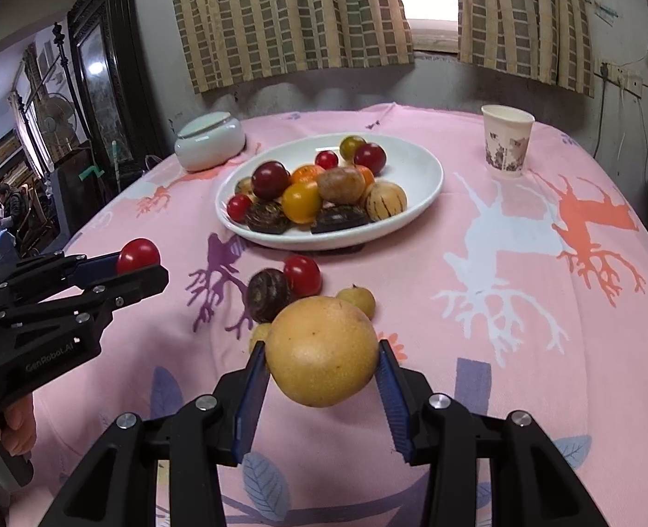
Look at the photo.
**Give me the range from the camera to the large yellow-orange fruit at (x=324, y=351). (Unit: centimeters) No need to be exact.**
10 centimeters.

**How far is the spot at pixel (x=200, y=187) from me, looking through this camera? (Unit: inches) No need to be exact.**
16 inches.

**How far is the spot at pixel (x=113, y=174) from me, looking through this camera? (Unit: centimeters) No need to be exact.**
131 centimeters.

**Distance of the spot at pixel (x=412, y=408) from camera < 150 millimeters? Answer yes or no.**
Yes.

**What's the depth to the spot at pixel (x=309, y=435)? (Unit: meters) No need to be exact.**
0.14 meters.

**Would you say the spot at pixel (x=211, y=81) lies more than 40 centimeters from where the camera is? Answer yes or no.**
Yes.

